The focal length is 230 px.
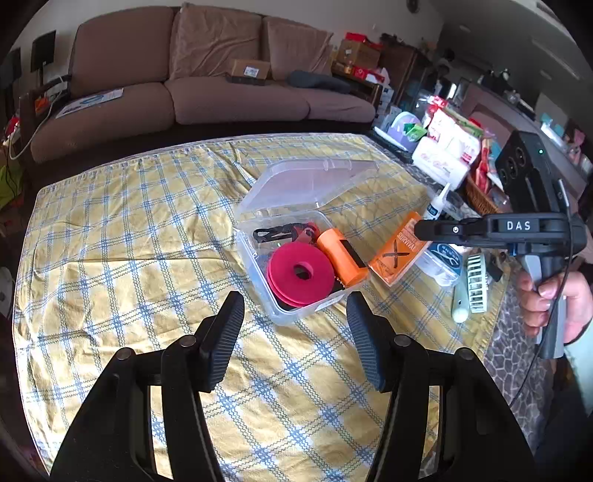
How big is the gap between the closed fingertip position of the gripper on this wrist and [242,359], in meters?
0.07

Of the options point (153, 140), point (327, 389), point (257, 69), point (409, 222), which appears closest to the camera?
point (327, 389)

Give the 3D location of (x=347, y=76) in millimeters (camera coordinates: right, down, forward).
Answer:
(397, -1218, 1365)

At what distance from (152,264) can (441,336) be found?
308 mm

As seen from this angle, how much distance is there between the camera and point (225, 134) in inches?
32.87

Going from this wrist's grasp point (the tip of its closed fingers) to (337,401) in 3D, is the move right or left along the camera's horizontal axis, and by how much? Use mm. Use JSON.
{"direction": "right", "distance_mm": 33}

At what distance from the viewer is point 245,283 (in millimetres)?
199

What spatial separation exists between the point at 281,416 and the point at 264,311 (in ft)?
0.29

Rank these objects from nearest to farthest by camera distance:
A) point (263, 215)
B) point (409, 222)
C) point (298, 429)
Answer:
point (298, 429), point (409, 222), point (263, 215)

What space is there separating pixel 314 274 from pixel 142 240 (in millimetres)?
173

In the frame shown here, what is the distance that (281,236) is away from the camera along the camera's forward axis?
22.1 centimetres

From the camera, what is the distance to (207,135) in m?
0.79

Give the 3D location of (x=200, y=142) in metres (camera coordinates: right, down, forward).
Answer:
(-0.177, -0.182, 0.376)

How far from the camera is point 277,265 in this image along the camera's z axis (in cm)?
18.6

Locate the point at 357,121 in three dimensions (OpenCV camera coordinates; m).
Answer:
(0.385, -0.725, 1.238)

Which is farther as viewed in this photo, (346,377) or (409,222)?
(409,222)

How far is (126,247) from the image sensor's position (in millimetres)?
185

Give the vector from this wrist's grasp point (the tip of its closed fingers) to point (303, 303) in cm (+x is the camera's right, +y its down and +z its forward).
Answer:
(0.7, 1.4, 4.2)

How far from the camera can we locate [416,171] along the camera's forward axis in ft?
1.84

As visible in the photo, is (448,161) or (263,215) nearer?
(263,215)

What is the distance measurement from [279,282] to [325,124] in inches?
45.42

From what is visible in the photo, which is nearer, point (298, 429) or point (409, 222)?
point (298, 429)

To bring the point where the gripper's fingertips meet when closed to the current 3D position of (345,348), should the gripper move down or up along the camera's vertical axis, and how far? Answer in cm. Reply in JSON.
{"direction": "down", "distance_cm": 5.8}

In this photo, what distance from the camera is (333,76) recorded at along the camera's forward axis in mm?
1435

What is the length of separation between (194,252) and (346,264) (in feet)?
0.47

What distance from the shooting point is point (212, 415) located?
0.12 meters

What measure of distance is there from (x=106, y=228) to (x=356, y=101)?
1434 mm
